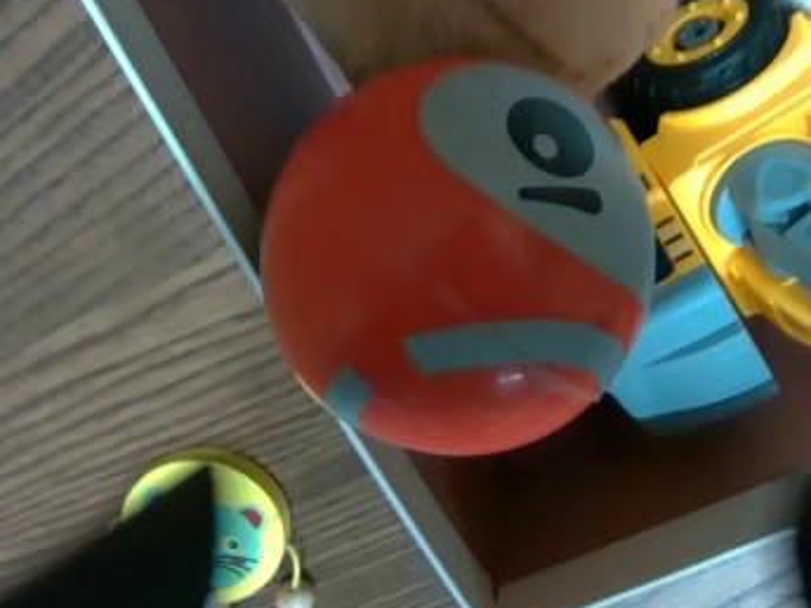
(1) Find the depth of the red ball at (458, 265).
Solution: around 9.2 cm
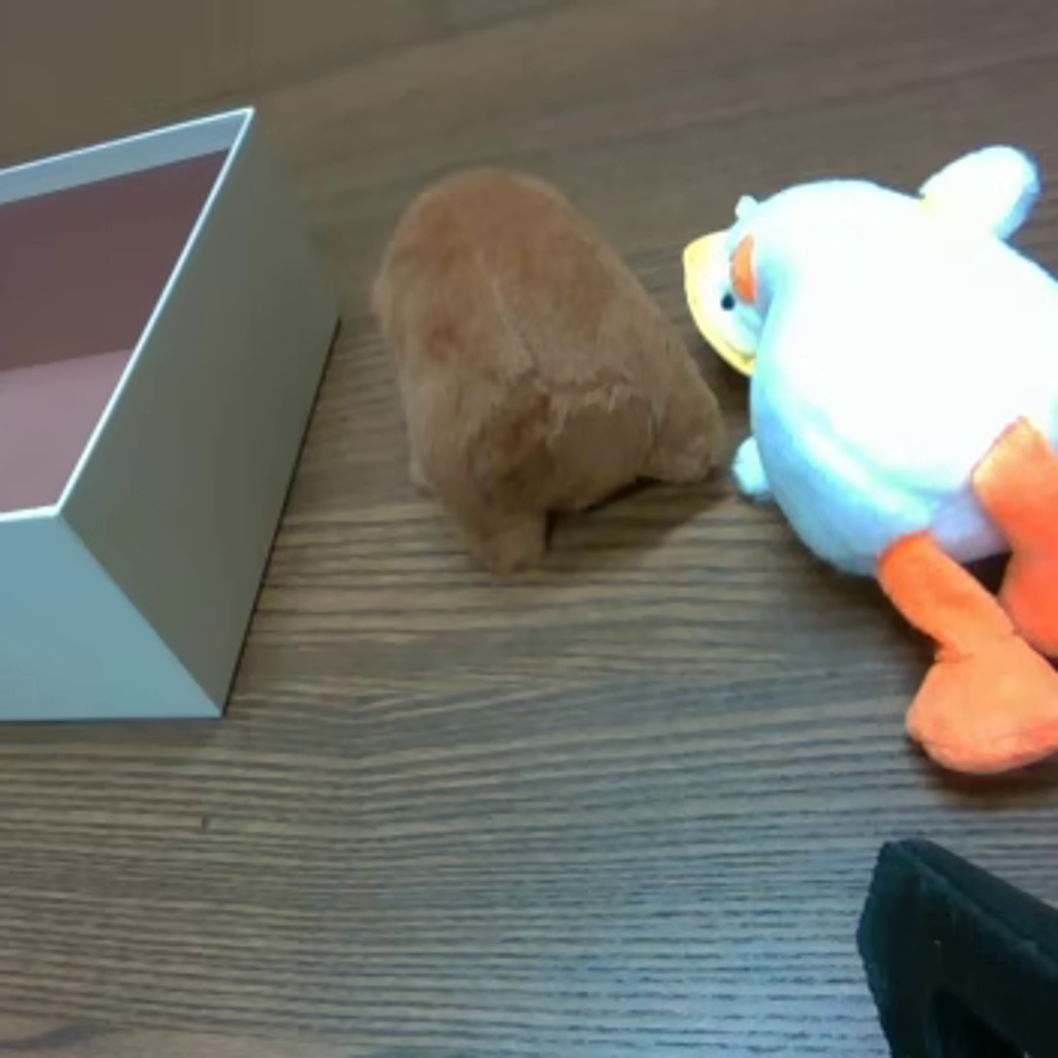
(2) Find the depth of the duck at (893, 327).
Solution: around 21.6 cm
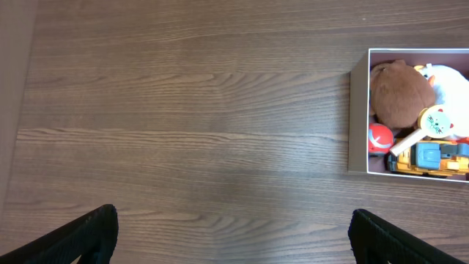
(3) Find the depth of the brown plush at (403, 94).
Solution: around 35.6 cm
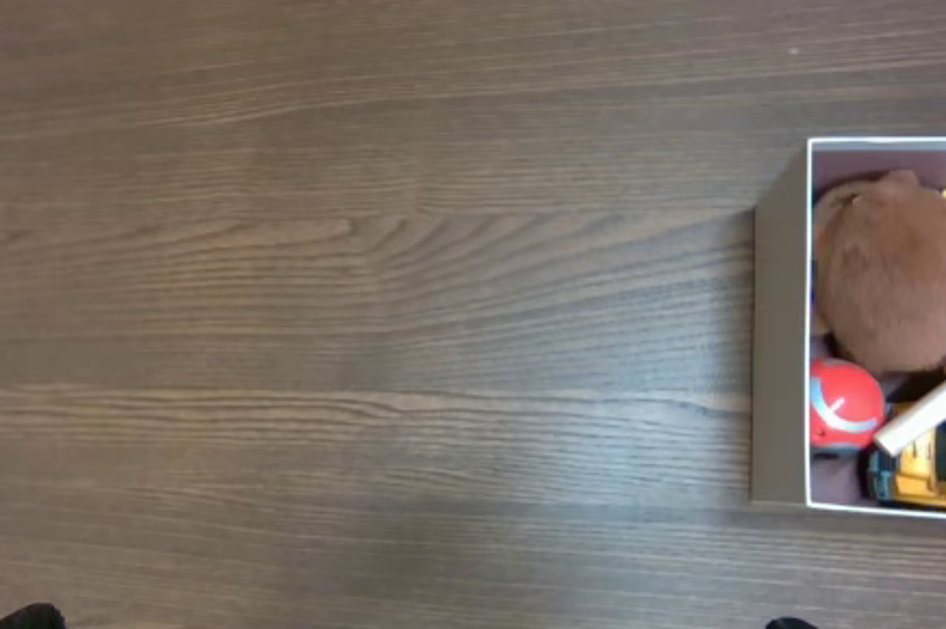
(4) Find the depth of the brown plush at (908, 263).
Solution: around 35.7 cm
